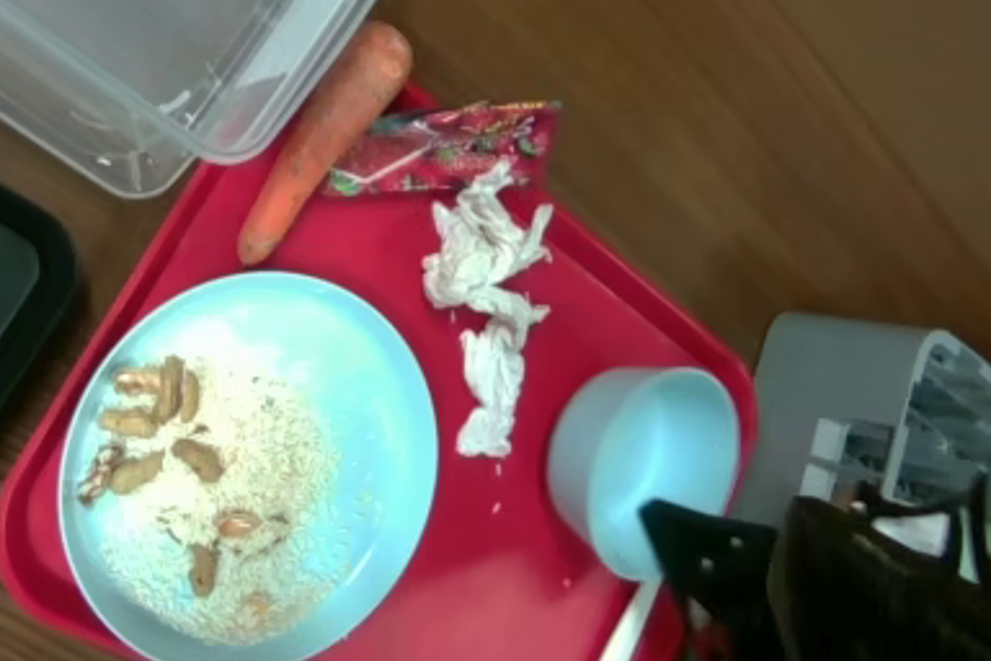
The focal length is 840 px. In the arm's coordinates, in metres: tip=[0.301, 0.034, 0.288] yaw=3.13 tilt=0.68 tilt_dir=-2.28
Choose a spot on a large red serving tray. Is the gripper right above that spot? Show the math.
Large red serving tray: pixel (489, 628)
Spot straight below the gripper: (47, 351)
Gap right in the image ≈ 0.236 m
Gap up in the image ≈ -0.161 m
Image right, in the arm's axes = (cos(yaw), sin(yaw)) = (cos(3.13), sin(3.13)) = (-1.000, 0.012)
Image up, in the arm's axes = (-sin(yaw), cos(yaw)) = (-0.012, -1.000)
Move = gap right × image right + gap up × image up = 0.236 × (-1.000, 0.012) + (-0.161) × (-0.012, -1.000) = (-0.234, 0.164) m
New position = tip + move = (0.301, 0.034) + (-0.234, 0.164) = (0.067, 0.198) m
Length of the move = √((-0.234)² + 0.164²) = 0.286 m
Lined up (within 0.02 m)? 0.286 ≥ 0.02, so no
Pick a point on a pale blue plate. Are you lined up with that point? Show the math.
Pale blue plate: pixel (295, 316)
Spot straight below the gripper: (47, 351)
Gap right in the image ≈ 0.112 m
Gap up in the image ≈ 0.014 m
Image right, in the arm's axes = (cos(yaw), sin(yaw)) = (cos(3.13), sin(3.13)) = (-1.000, 0.012)
Image up, in the arm's axes = (-sin(yaw), cos(yaw)) = (-0.012, -1.000)
Move = gap right × image right + gap up × image up = 0.112 × (-1.000, 0.012) + 0.014 × (-0.012, -1.000) = (-0.112, -0.013) m
New position = tip + move = (0.301, 0.034) + (-0.112, -0.013) = (0.189, 0.021) m
Length of the move = √((-0.112)² + (-0.013)²) = 0.113 m
Lined up (within 0.02 m)? 0.113 ≥ 0.02, so no
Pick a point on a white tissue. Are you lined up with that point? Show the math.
White tissue: pixel (489, 246)
Spot straight below the gripper: (47, 351)
Gap right in the image ≈ 0.218 m
Gap up in the image ≈ 0.051 m
Image right, in the arm's axes = (cos(yaw), sin(yaw)) = (cos(3.13), sin(3.13)) = (-1.000, 0.012)
Image up, in the arm's axes = (-sin(yaw), cos(yaw)) = (-0.012, -1.000)
Move = gap right × image right + gap up × image up = 0.218 × (-1.000, 0.012) + 0.051 × (-0.012, -1.000) = (-0.219, -0.048) m
New position = tip + move = (0.301, 0.034) + (-0.219, -0.048) = (0.082, -0.014) m
Length of the move = √((-0.219)² + (-0.048)²) = 0.224 m
Lined up (within 0.02 m)? 0.224 ≥ 0.02, so no
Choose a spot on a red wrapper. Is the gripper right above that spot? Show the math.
Red wrapper: pixel (427, 151)
Spot straight below the gripper: (47, 351)
Gap right in the image ≈ 0.181 m
Gap up in the image ≈ 0.099 m
Image right, in the arm's axes = (cos(yaw), sin(yaw)) = (cos(3.13), sin(3.13)) = (-1.000, 0.012)
Image up, in the arm's axes = (-sin(yaw), cos(yaw)) = (-0.012, -1.000)
Move = gap right × image right + gap up × image up = 0.181 × (-1.000, 0.012) + 0.099 × (-0.012, -1.000) = (-0.182, -0.097) m
New position = tip + move = (0.301, 0.034) + (-0.182, -0.097) = (0.119, -0.063) m
Length of the move = √((-0.182)² + (-0.097)²) = 0.206 m
Lined up (within 0.02 m)? 0.206 ≥ 0.02, so no
